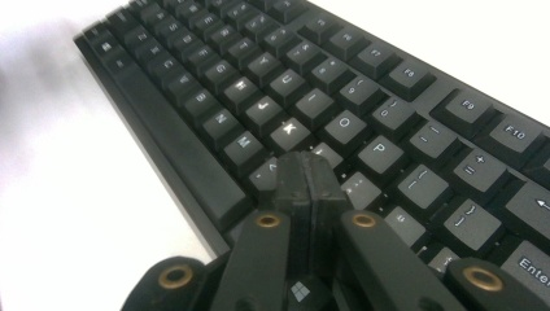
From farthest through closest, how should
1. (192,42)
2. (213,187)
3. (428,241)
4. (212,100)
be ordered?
(192,42) → (212,100) → (213,187) → (428,241)

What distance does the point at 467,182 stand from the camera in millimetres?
98

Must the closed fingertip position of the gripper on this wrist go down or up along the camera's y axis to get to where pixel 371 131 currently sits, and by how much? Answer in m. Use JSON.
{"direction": "up", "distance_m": 0.019}

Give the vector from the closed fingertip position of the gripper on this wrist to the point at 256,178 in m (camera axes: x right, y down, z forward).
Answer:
(-0.016, 0.000, 0.001)

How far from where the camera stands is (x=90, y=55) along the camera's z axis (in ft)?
0.60

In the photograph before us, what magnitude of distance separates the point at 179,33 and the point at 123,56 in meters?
0.04

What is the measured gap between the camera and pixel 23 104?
191mm

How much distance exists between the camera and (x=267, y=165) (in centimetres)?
11.6

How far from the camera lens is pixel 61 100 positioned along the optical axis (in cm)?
18.7

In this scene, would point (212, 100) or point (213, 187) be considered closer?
point (213, 187)

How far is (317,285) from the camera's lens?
0.08m

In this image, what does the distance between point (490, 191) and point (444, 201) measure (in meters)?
0.02

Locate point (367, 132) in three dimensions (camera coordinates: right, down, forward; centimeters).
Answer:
(3.9, -1.0, 11.6)

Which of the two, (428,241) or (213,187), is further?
(213,187)

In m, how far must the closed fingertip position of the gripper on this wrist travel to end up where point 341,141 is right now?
0.02

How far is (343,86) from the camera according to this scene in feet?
0.43

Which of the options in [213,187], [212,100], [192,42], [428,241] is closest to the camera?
[428,241]

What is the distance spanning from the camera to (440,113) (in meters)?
0.12

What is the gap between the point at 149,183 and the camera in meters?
0.15

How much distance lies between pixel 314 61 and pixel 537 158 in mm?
97

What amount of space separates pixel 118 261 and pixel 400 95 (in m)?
0.15

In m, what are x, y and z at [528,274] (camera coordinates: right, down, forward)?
(0.076, 0.035, 0.083)

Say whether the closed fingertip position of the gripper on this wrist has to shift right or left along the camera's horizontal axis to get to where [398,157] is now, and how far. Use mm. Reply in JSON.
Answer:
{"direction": "right", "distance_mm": 39}

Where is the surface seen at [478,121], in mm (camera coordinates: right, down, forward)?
(79, -14, 109)

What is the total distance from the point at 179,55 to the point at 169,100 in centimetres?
3.1

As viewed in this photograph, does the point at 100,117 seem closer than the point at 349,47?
No

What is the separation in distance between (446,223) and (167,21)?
18.6 cm
